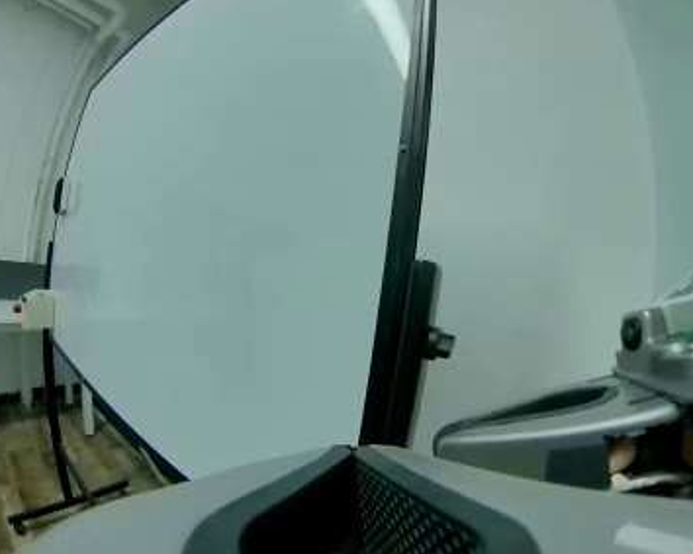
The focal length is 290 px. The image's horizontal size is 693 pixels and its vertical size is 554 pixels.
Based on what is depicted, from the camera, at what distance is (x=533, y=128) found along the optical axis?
0.633 metres

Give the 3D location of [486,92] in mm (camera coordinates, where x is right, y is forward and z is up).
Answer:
(362, 677, 491)

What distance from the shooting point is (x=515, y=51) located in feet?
2.199

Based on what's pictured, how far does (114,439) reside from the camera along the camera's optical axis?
1.386 metres

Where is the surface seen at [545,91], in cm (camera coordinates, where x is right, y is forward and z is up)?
(51.8, 63.6, 50.6)

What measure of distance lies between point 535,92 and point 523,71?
3.18 inches

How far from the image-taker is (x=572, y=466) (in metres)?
0.080

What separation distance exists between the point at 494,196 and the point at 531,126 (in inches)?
8.98

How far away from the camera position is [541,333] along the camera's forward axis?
1.864ft

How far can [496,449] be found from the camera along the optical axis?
0.095 m

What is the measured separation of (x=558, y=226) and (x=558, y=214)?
0.029 metres

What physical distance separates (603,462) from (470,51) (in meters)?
0.986

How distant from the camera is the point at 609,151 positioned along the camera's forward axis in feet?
1.875

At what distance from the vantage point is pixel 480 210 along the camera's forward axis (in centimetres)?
64.2

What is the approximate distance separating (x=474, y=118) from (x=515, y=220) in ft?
0.938

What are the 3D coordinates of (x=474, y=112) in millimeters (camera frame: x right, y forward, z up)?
(323, 678, 426)

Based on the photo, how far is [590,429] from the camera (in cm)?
7.8
